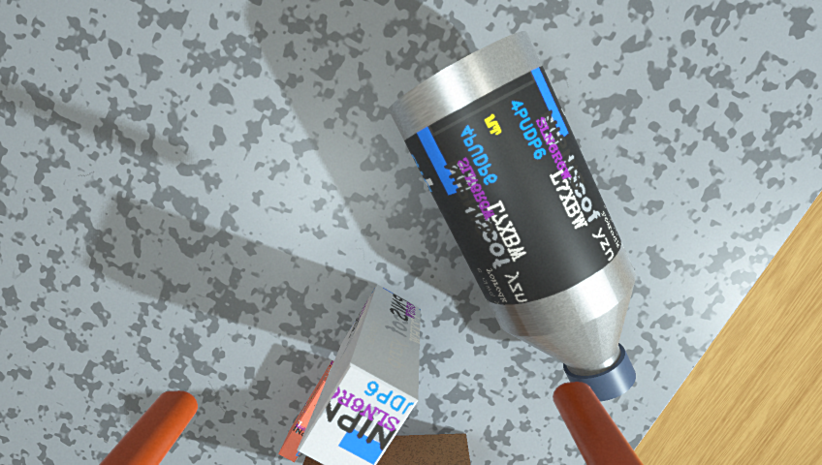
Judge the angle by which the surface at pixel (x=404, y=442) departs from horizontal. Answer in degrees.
90
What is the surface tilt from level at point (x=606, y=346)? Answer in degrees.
35
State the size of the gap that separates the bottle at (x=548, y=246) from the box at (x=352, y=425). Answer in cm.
3.6
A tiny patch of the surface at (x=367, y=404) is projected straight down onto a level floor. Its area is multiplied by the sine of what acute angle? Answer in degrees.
90
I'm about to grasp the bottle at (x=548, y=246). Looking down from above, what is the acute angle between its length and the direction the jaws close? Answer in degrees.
63
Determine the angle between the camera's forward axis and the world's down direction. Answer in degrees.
11
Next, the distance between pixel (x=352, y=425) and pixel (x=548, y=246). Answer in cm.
9.9
